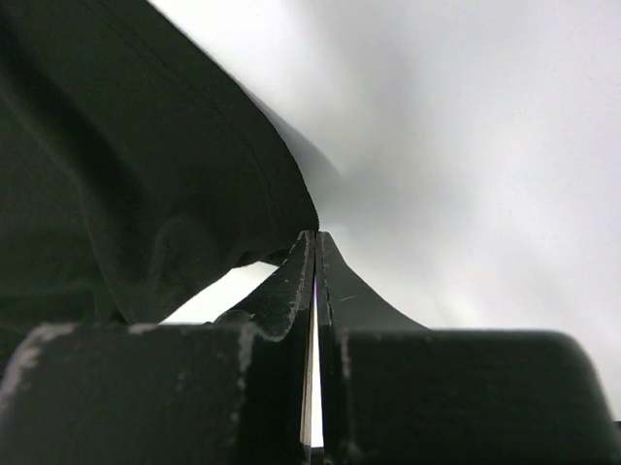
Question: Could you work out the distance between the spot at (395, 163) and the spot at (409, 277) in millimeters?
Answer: 54 mm.

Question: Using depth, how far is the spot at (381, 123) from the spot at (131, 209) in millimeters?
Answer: 142 mm.

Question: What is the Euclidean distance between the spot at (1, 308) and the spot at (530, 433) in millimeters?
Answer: 330 mm.

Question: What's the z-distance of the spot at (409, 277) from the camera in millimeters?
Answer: 180 mm.

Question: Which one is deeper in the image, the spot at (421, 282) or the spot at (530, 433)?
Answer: The spot at (421, 282).

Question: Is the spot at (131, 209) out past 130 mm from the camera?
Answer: Yes.

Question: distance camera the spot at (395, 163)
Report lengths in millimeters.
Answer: 164 mm.

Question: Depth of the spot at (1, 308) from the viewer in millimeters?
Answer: 259 mm.

